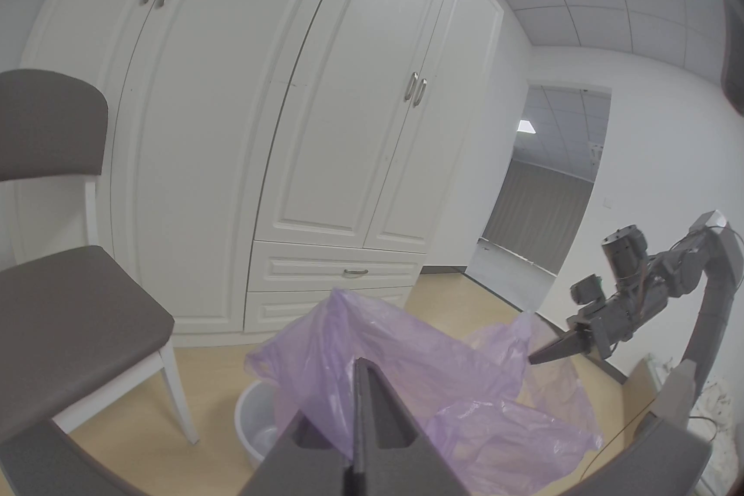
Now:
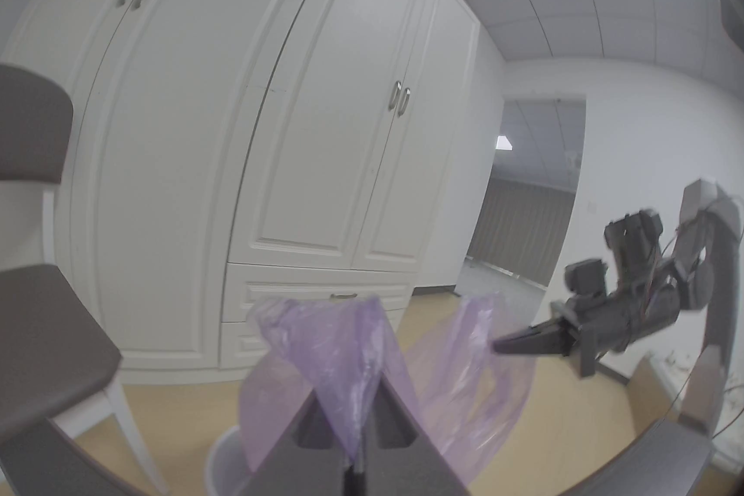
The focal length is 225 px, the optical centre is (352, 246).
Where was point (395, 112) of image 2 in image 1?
[411, 103]
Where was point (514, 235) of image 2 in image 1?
[531, 221]
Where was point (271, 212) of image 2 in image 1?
[293, 196]
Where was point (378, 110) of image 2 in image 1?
[394, 101]
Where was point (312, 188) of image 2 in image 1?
[330, 175]
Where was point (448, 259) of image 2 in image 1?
[459, 241]
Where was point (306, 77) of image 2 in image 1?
[326, 71]
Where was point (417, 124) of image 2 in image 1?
[432, 113]
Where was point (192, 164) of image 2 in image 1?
[223, 154]
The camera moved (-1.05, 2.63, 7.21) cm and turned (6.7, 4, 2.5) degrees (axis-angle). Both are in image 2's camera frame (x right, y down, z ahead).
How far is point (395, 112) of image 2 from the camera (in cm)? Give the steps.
In image 1: (411, 103)
Lens distortion: too large to triangulate
Estimated depth ≈ 67.4 cm
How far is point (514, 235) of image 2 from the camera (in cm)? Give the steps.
In image 1: (531, 221)
Lens distortion: too large to triangulate
Estimated depth ≈ 569.0 cm
